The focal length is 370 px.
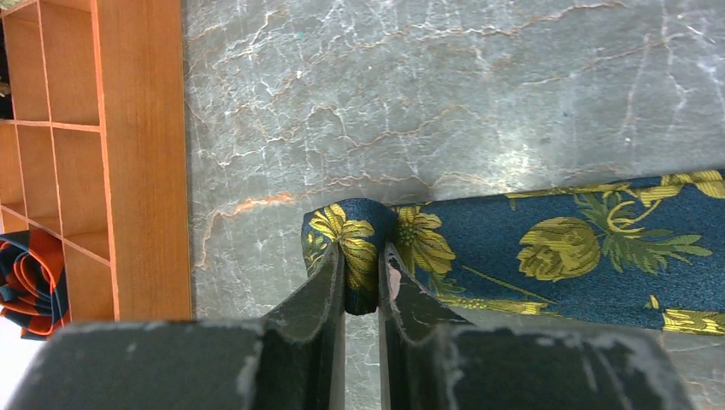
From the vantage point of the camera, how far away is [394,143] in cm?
16.0

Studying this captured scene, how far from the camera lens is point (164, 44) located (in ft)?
0.757

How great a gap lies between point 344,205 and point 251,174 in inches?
4.14

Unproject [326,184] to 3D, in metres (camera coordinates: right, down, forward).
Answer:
(-0.021, -0.011, 0.185)

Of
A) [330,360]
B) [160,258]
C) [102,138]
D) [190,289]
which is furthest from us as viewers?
[190,289]

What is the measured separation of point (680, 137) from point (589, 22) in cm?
4.4

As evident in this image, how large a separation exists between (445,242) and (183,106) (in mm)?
203

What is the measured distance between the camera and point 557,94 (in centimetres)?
12.2

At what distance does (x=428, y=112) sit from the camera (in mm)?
149

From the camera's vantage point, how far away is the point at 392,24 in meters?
0.154

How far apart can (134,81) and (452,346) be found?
0.831 ft

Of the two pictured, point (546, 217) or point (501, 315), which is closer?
point (546, 217)

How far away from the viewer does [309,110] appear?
0.608 feet

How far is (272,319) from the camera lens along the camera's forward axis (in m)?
0.079

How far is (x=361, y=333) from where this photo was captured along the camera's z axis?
18.3 cm

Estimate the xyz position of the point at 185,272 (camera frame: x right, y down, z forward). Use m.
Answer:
(-0.131, 0.048, 0.265)

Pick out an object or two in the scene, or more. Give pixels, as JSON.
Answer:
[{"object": "navy floral tie", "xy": [556, 248]}]

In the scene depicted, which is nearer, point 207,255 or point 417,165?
point 417,165
